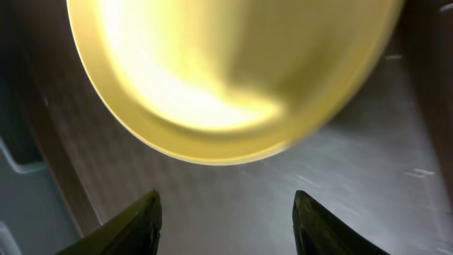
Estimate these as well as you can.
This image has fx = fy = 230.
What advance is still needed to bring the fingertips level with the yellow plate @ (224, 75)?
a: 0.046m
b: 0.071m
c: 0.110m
b
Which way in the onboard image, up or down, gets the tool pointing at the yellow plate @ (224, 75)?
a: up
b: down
a
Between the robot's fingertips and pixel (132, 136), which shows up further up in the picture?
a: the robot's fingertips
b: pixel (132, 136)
b
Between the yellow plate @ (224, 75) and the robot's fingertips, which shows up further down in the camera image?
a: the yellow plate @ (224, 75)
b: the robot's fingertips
b
